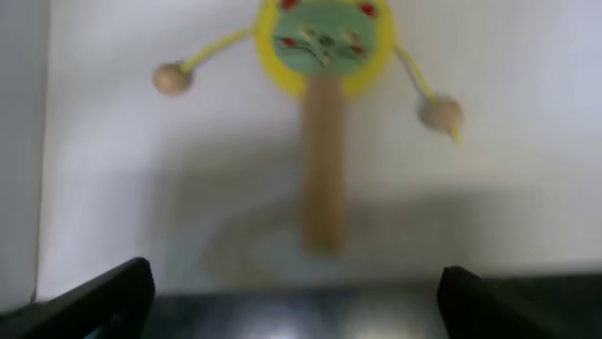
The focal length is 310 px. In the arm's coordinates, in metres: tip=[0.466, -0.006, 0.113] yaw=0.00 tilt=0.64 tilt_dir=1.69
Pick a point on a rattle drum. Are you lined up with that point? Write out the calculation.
Rattle drum: pixel (322, 141)
Where the gripper would land, going straight down: (304, 259)
Error right in the picture: about 0.007 m
Error up in the picture: about 0.044 m
Picture right, in the arm's axes = (cos(yaw), sin(yaw)) = (cos(0.00), sin(0.00)) = (1.000, 0.000)
Picture up, in the arm's axes = (-sin(yaw), cos(yaw)) = (0.000, 1.000)
Move = error right * picture right + error up * picture up = 0.007 * (1.000, 0.000) + 0.044 * (0.000, 1.000) = (0.007, 0.044) m
Target = tip + move = (0.466, -0.006) + (0.007, 0.044) = (0.473, 0.038) m
Length of the move = sqrt(0.007^2 + 0.044^2) = 0.045 m
Lined up (within 0.02 m)? 0.045 >= 0.02, so no
